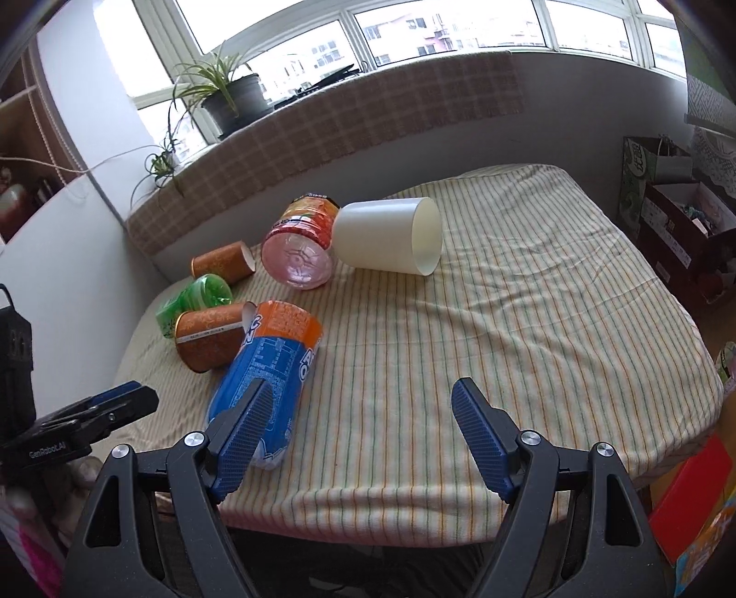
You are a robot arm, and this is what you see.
Can you tell if the point at (143, 183) is more than 50 inches away from the camera?
No
Quick one: depth of the point at (191, 331) (inches)?
About 9.8 inches from the camera.
How far away from the viewer does the point at (197, 270) sit (inches)?
It's roughly 14.2 inches from the lens.
Guess how far the point at (347, 90) is from the lens. Answer in inches.
It's about 14.6 inches away.
At what distance from the camera does the point at (542, 250) appear (inches)?
I'd say 9.2 inches.
